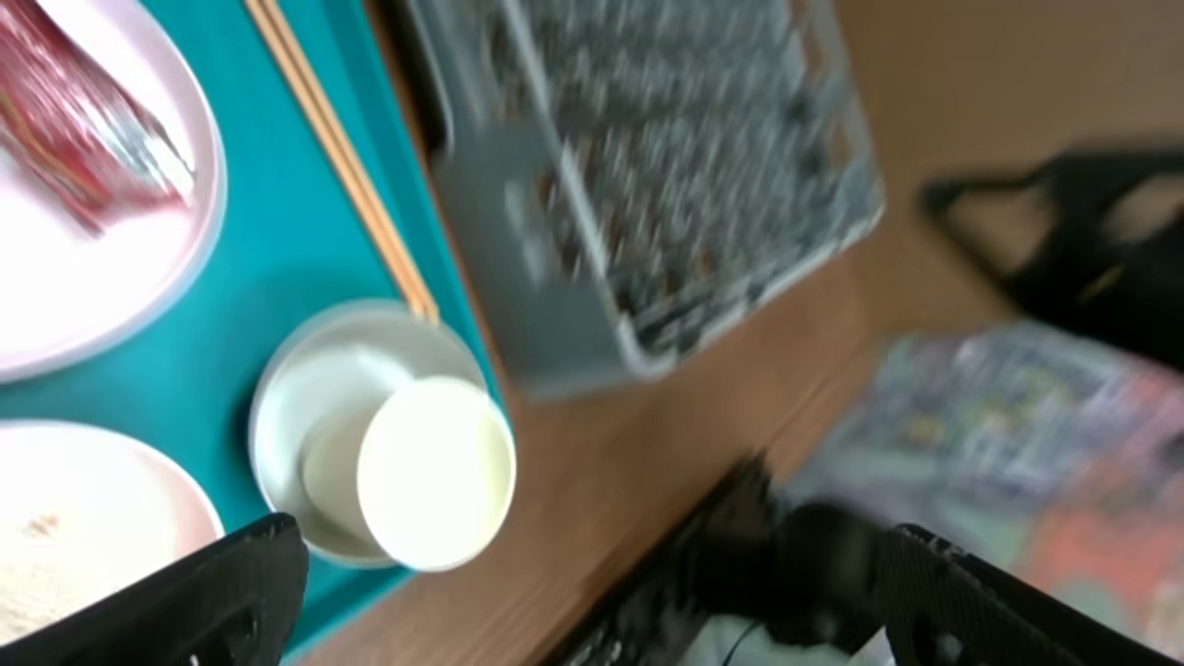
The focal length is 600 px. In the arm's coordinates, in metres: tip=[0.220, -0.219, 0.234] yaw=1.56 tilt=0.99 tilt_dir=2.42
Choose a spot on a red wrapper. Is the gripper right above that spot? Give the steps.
Red wrapper: pixel (84, 137)
Spot straight below the gripper: (203, 497)
Error right in the picture ≈ -0.065 m
Error up in the picture ≈ 0.143 m
Picture right, in the arm's axes = (cos(yaw), sin(yaw)) = (cos(1.56), sin(1.56)) = (0.011, 1.000)
Picture up, in the arm's axes = (-sin(yaw), cos(yaw)) = (-1.000, 0.011)
Move = error right × picture right + error up × picture up = -0.065 × (0.011, 1.000) + 0.143 × (-1.000, 0.011) = (-0.144, -0.063) m
New position = tip + move = (0.220, -0.219) + (-0.144, -0.063) = (0.076, -0.282) m
Length of the move = √((-0.144)² + (-0.063)²) = 0.157 m
Lined up (within 0.02 m)? 0.157 ≥ 0.02, so no
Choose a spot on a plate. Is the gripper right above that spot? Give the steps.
Plate: pixel (87, 287)
Spot straight below the gripper: (203, 497)
Error right in the picture ≈ -0.054 m
Error up in the picture ≈ 0.083 m
Picture right, in the arm's axes = (cos(yaw), sin(yaw)) = (cos(1.56), sin(1.56)) = (0.011, 1.000)
Picture up, in the arm's axes = (-sin(yaw), cos(yaw)) = (-1.000, 0.011)
Move = error right × picture right + error up × picture up = -0.054 × (0.011, 1.000) + 0.083 × (-1.000, 0.011) = (-0.084, -0.053) m
New position = tip + move = (0.220, -0.219) + (-0.084, -0.053) = (0.136, -0.272) m
Length of the move = √((-0.084)² + (-0.053)²) = 0.099 m
Lined up (within 0.02 m)? 0.099 ≥ 0.02, so no
